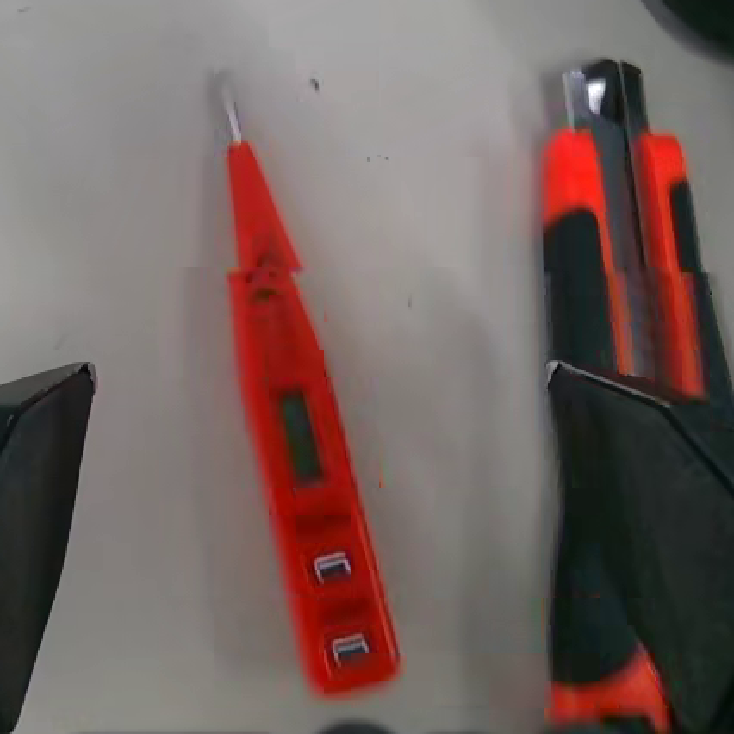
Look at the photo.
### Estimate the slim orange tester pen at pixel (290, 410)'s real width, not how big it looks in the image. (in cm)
1.7 cm

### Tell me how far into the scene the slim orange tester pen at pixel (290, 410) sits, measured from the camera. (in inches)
5.1 in

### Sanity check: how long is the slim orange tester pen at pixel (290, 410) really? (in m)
0.109 m

